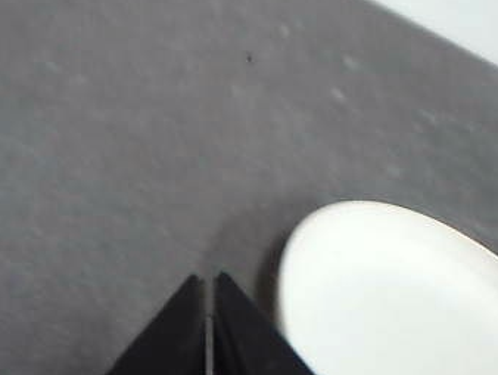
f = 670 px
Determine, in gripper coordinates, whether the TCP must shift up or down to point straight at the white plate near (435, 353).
Down.
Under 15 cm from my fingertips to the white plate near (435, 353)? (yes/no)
No.
